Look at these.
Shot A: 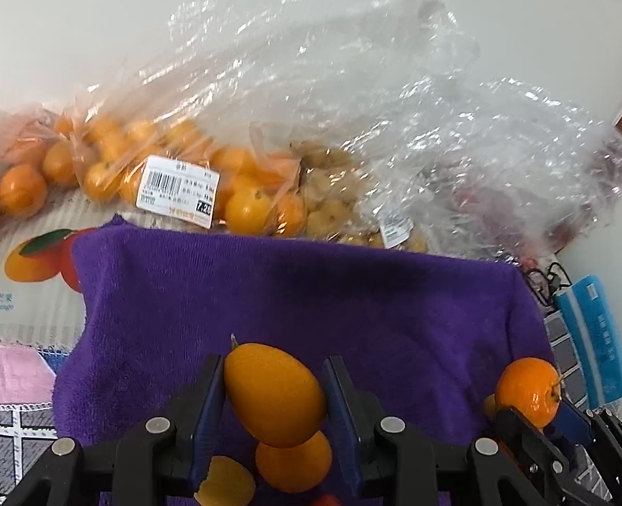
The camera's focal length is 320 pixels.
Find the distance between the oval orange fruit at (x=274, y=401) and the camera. 97mm
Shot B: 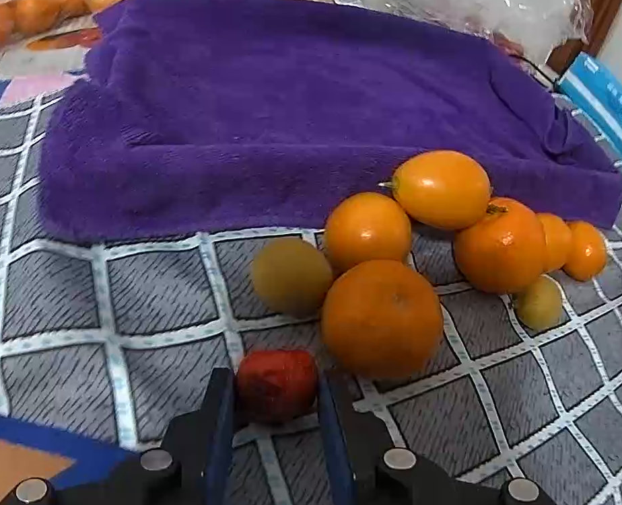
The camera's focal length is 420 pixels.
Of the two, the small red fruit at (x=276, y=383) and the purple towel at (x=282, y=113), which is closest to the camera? the small red fruit
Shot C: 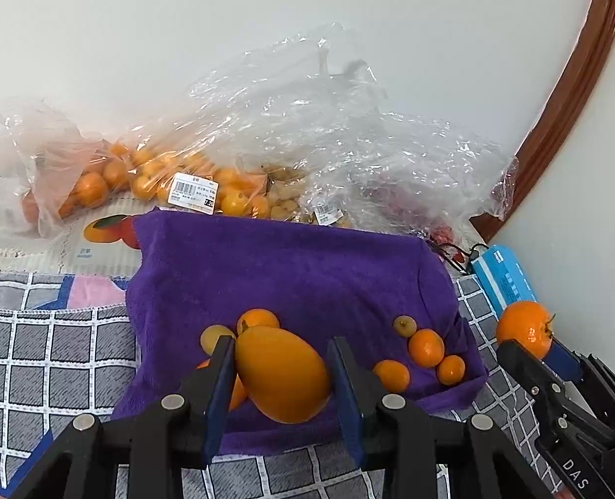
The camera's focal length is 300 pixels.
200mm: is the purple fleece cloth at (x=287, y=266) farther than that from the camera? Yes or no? yes
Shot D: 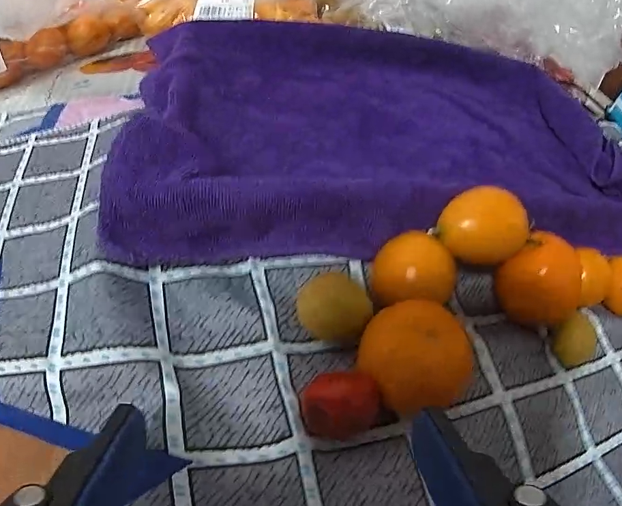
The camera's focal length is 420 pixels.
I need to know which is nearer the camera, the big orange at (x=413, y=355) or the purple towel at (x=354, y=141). the big orange
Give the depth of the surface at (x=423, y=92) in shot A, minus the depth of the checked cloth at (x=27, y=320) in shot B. 93mm
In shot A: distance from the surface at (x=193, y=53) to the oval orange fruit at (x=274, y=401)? 188mm
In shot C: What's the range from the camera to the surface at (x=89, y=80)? 251mm
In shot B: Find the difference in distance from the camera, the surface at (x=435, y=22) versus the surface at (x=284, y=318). 222mm
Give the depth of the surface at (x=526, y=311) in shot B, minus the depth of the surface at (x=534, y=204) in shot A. -51mm
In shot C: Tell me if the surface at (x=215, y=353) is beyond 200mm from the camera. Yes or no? no
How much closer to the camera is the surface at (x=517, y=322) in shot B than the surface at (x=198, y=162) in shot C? 141mm
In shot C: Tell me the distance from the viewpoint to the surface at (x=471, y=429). 63mm
